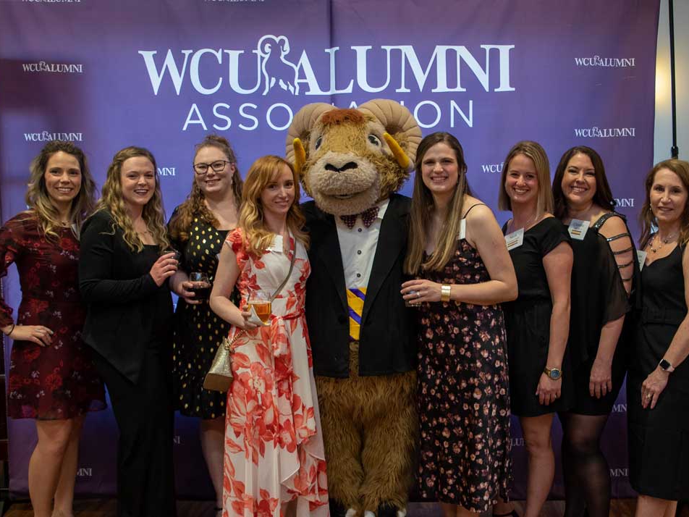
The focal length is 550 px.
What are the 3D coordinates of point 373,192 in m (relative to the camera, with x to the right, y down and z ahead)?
(0.12, -0.28, 2.33)

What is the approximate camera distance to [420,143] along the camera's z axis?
2376mm

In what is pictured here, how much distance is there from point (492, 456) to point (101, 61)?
9.79 feet

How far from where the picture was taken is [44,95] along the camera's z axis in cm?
320

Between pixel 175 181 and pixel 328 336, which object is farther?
pixel 175 181

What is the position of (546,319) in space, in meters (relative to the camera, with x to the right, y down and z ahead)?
(0.86, 0.26, 2.38)

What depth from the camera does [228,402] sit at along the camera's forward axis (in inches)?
86.9

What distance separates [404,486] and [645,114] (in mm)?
2484

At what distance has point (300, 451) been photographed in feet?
7.40

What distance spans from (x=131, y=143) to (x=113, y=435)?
1.77 meters

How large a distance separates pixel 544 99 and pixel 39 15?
298cm

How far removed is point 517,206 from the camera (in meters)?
2.49

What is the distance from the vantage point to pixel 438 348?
2263mm

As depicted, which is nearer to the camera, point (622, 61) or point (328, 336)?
point (328, 336)

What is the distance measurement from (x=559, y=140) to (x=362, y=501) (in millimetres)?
2281

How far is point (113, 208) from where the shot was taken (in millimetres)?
2402

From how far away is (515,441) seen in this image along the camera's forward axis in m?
3.39

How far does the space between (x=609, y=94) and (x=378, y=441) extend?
2.36 metres

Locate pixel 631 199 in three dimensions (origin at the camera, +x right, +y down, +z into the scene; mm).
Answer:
(1679, -345, 3266)

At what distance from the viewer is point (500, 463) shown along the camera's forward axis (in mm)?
2260

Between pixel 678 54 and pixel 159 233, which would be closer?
pixel 159 233
